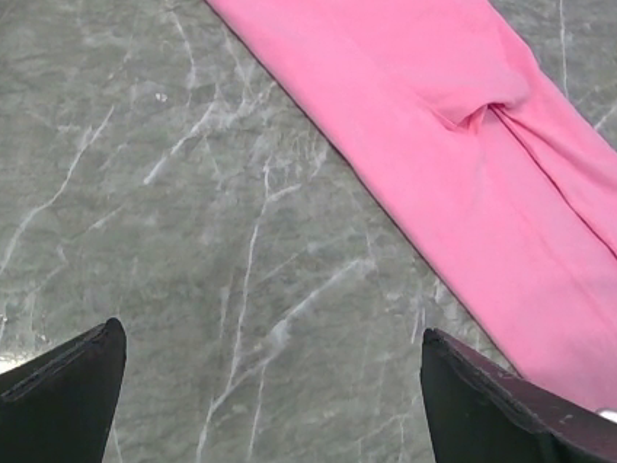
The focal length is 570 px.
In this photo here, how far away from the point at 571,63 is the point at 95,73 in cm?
46.0

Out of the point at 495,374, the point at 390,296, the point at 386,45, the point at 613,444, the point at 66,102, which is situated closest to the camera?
the point at 613,444

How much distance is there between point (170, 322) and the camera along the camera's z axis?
343 mm

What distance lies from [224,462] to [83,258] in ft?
0.484

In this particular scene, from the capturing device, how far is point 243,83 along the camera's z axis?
0.425 m

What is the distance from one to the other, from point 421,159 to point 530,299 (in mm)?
142

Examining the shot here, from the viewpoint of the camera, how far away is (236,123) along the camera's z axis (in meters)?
0.411

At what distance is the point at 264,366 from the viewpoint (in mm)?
356

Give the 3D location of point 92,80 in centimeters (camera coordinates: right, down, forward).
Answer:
(-14.3, -9.9, 38.0)

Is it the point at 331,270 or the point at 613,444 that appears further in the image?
the point at 331,270

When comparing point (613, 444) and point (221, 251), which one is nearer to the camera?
point (613, 444)

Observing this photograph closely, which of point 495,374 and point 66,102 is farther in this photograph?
point 66,102

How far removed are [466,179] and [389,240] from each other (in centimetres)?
9.5

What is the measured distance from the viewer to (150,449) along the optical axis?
12.32 inches

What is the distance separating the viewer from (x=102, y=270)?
338mm

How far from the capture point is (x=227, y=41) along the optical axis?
1.421ft

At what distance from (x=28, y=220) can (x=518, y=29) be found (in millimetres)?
482

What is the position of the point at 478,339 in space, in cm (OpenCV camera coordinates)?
(12.7, 8.2, 42.6)

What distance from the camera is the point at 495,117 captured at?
0.509m

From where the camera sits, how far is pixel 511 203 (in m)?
0.485

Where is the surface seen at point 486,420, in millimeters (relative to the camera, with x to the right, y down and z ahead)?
(31, 33, 98)

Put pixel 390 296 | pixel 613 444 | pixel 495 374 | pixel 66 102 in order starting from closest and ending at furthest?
pixel 613 444 → pixel 495 374 → pixel 66 102 → pixel 390 296

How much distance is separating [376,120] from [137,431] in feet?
0.935
